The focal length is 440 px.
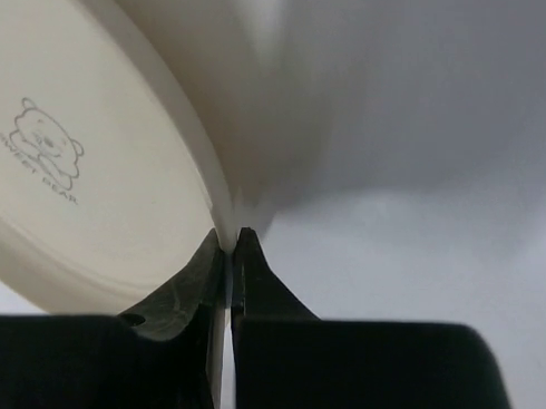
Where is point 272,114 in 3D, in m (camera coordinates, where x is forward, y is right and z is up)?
(0.129, 0.000, 0.027)

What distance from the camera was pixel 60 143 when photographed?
155 millimetres

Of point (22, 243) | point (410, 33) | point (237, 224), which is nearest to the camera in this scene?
point (410, 33)

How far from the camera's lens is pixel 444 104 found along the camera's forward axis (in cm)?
10.5

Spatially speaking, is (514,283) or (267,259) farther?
(267,259)

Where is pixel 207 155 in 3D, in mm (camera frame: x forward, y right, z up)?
(128, -19, 15)

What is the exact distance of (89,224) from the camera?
0.600 feet

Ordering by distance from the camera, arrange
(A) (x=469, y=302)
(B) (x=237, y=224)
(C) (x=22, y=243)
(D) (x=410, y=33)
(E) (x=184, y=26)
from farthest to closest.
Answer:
1. (C) (x=22, y=243)
2. (B) (x=237, y=224)
3. (A) (x=469, y=302)
4. (E) (x=184, y=26)
5. (D) (x=410, y=33)

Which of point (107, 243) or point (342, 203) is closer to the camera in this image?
point (342, 203)

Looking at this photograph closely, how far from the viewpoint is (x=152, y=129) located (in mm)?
132

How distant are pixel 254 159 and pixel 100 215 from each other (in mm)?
74

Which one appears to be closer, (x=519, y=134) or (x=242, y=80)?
(x=519, y=134)

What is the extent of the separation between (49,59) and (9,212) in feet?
0.34

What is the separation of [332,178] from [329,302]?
60 millimetres

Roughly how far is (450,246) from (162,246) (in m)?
0.10

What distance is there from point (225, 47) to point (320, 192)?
53mm

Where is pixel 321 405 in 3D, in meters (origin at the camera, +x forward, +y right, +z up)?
(0.031, 0.003, -0.014)

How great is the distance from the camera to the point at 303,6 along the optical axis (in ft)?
0.34

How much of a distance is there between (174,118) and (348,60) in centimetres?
5.0

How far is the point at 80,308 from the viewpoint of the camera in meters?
0.20

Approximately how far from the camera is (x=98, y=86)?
0.13 metres

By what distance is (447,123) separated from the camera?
108 mm

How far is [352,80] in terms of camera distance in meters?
0.11
